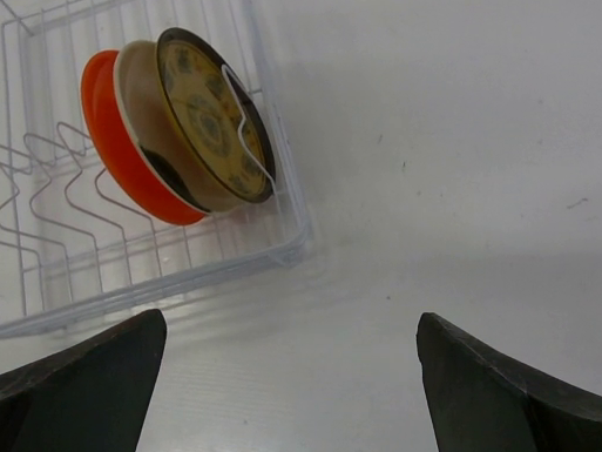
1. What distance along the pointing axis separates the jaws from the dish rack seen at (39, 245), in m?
0.229 m
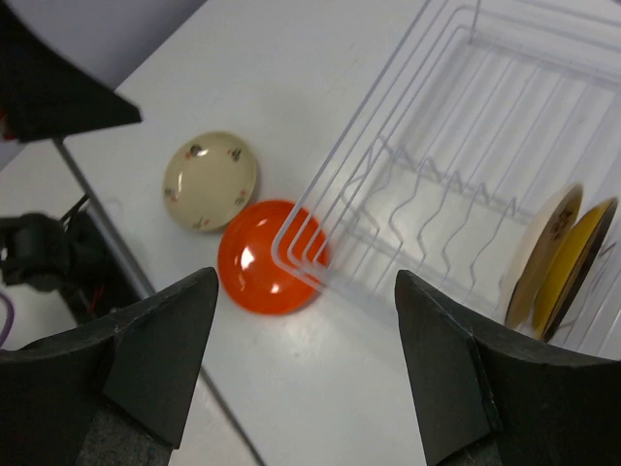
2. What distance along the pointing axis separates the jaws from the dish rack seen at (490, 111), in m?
0.334 m
